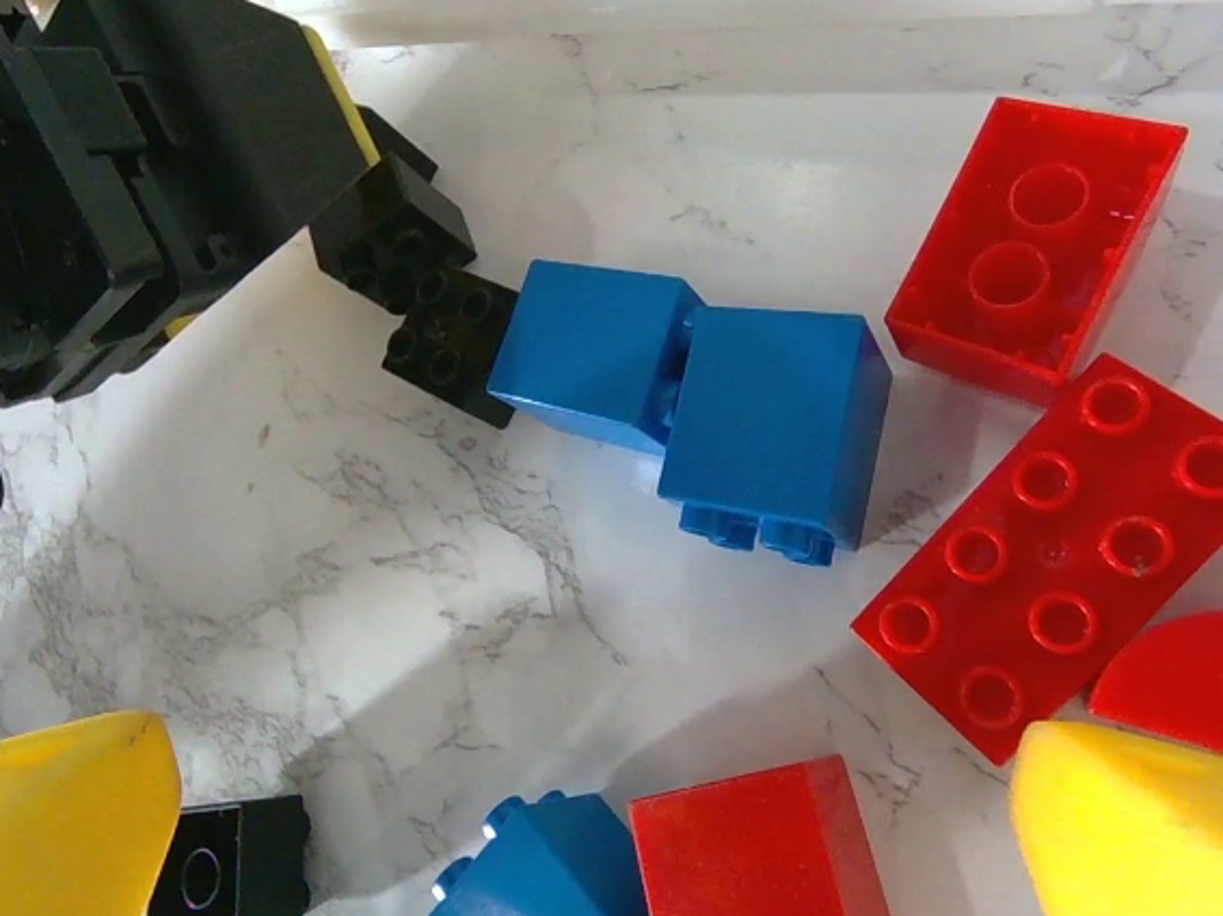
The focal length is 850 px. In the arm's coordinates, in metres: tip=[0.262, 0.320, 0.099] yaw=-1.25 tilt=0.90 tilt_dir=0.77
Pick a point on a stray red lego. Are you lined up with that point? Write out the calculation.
Stray red lego: at (755, 858)
Spot straight below the gripper: (754, 758)
Offset right in the picture ~ -0.001 m
Offset up in the picture ~ -0.015 m
Picture right, in the arm's axes = (cos(yaw), sin(yaw)) = (cos(-1.25), sin(-1.25)) = (0.315, -0.949)
Picture up, in the arm's axes = (-sin(yaw), cos(yaw)) = (0.949, 0.315)
Move = offset right * picture right + offset up * picture up = -0.001 * (0.315, -0.949) + (-0.015) * (0.949, 0.315) = (-0.015, -0.004) m
Goal = tip + move = (0.262, 0.320) + (-0.015, -0.004) = (0.247, 0.316) m
Distance to move = sqrt((-0.015)**2 + (-0.004)**2) = 0.016 m
Lined up (within 0.02 m)? 0.016 < 0.02, so yes
